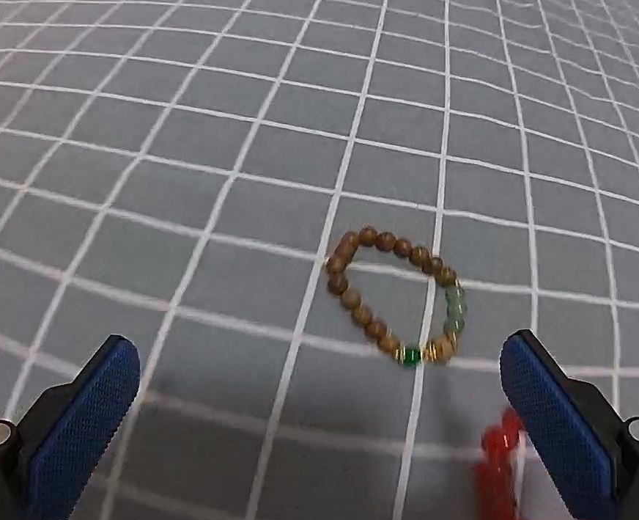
Tell me which of the spot at pixel (536, 318) and the spot at pixel (303, 496) sits nearer to the lens.
[A] the spot at pixel (536, 318)
[B] the spot at pixel (303, 496)
B
I want the one farther from the camera, the spot at pixel (7, 354) or the spot at pixel (429, 185).
[A] the spot at pixel (7, 354)
[B] the spot at pixel (429, 185)
B
Estimate depth: the spot at pixel (31, 88).
[A] 0.65 m
[B] 0.22 m
[C] 0.38 m
B
